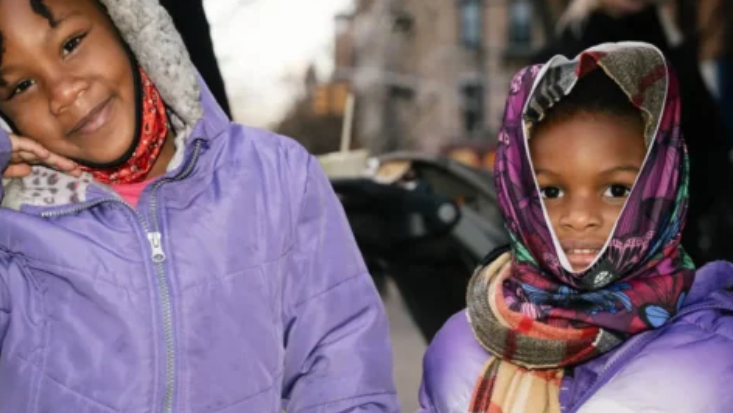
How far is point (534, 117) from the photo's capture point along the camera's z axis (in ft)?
8.39

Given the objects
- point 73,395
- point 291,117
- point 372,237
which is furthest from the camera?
point 291,117

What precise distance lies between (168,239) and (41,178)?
263 millimetres

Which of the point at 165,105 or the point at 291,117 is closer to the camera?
the point at 165,105

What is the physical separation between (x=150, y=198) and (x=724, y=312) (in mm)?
942

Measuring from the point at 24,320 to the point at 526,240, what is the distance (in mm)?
847

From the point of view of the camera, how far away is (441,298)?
4.15m

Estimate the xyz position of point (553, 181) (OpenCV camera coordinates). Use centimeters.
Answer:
(31, -4, 254)

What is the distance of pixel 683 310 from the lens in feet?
8.18

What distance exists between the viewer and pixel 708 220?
209 inches

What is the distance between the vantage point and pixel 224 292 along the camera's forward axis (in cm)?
229

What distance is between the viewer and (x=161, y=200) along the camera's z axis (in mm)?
2338

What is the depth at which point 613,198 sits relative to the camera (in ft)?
8.25

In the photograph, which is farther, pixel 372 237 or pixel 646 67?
pixel 372 237

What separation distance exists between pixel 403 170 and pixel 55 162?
2.16 m

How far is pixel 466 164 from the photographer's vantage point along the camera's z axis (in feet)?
14.5

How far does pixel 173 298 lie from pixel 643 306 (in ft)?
2.48

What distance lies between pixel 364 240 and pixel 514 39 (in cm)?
5953

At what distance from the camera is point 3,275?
7.68 feet

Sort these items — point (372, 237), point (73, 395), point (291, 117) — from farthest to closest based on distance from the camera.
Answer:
point (291, 117), point (372, 237), point (73, 395)

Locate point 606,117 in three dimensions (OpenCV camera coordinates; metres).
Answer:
(0.40, -0.15, 2.55)

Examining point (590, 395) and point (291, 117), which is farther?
point (291, 117)

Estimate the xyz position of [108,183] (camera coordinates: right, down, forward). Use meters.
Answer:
(-0.42, -0.04, 2.42)
